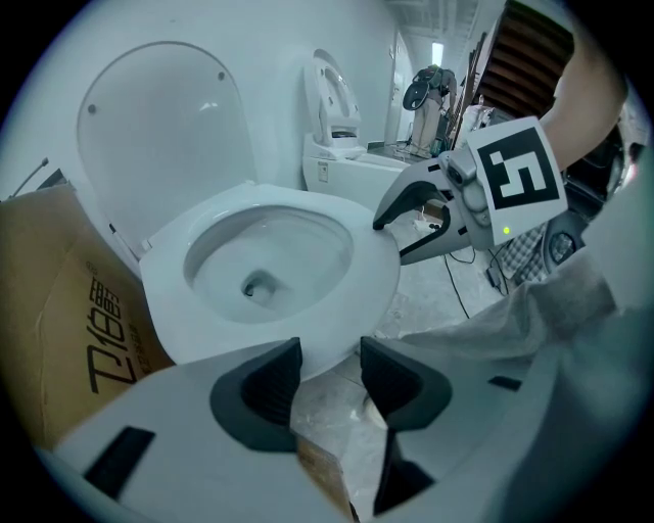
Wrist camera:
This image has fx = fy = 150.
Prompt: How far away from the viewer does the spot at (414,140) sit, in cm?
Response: About 178.6 centimetres

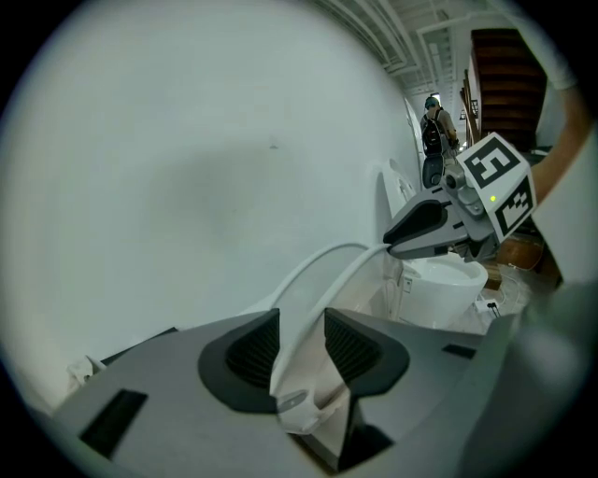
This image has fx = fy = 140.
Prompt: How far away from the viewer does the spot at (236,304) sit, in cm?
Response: About 33.9 centimetres

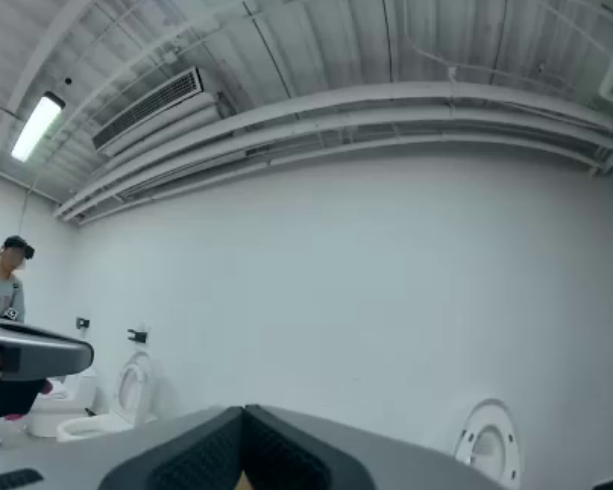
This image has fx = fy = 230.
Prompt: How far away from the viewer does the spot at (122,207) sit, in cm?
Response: About 221.6 centimetres

